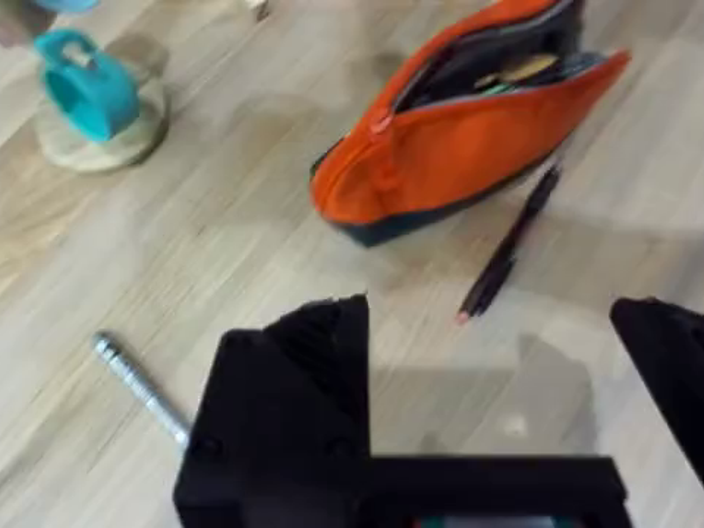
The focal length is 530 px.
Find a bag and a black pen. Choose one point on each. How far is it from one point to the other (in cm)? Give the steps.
Bag: pixel (493, 94), depth ≈ 31.4 cm
Black pen: pixel (499, 266), depth ≈ 37.2 cm
Offset in the image plane ≈ 10.2 cm
Depth offset = 37.2 - 31.4 = 5.8 cm
Total distance = sqrt(offset in the image plane^2 + depth offset^2) = sqrt(10.2^2 + 5.8^2) = 11.7 cm
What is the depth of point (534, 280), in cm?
37.6
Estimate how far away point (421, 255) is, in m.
0.383
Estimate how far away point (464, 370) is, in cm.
36.0
